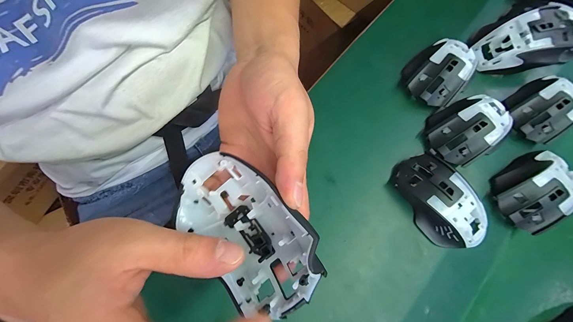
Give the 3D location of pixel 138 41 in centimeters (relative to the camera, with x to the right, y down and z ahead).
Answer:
(-14.5, -11.7, 25.4)

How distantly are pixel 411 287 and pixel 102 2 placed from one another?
1.331ft

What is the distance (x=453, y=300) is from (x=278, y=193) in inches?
10.20

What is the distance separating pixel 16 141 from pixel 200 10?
0.226 meters

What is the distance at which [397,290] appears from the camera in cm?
28.9

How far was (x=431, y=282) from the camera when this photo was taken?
0.291m

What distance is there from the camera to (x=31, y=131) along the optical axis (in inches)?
10.21

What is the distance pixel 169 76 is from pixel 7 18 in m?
0.127

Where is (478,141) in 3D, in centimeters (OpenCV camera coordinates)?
(22.3, -2.2, 30.2)

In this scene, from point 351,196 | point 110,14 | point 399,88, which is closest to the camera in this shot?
point 110,14

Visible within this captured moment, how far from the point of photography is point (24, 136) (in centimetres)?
25.9

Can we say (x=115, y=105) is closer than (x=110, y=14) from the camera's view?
No

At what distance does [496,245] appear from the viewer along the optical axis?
308 millimetres

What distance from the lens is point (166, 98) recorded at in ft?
0.966

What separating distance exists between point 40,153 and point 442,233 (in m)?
0.444

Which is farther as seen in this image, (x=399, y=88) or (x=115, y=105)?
(x=399, y=88)

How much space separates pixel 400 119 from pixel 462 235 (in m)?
0.155

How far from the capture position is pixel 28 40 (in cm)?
19.3

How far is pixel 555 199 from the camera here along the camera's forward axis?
0.283 meters

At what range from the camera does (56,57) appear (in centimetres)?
22.0

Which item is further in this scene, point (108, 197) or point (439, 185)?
point (108, 197)

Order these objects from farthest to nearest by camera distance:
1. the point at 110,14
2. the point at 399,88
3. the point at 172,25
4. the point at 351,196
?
1. the point at 399,88
2. the point at 351,196
3. the point at 172,25
4. the point at 110,14

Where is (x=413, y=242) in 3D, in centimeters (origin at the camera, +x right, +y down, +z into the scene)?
(14.7, 9.4, 30.0)
